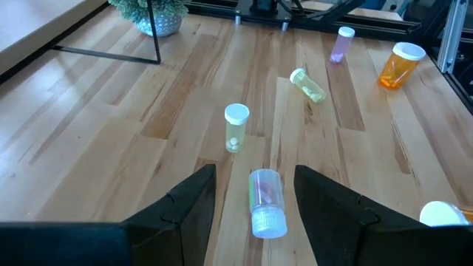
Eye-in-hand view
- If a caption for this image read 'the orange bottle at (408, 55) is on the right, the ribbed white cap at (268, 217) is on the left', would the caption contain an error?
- no
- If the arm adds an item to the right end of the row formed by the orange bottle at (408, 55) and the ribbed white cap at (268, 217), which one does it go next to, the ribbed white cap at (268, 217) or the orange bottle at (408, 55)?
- the orange bottle
